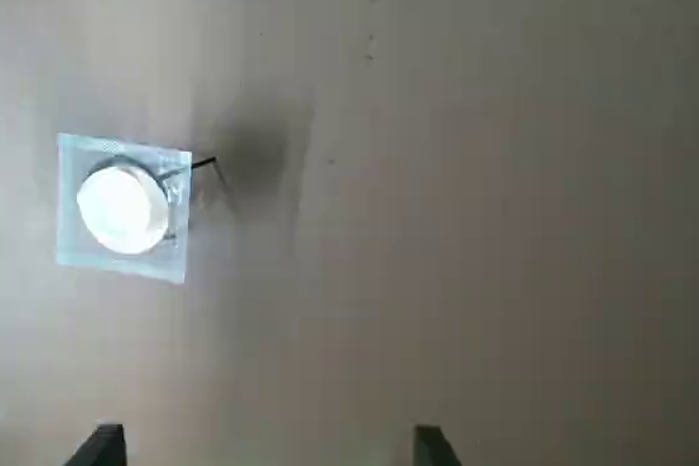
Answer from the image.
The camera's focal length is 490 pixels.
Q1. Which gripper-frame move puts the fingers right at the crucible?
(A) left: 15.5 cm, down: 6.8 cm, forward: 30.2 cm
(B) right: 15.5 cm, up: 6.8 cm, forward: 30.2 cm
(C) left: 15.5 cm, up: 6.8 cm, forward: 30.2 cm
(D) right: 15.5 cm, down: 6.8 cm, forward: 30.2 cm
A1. (C) left: 15.5 cm, up: 6.8 cm, forward: 30.2 cm

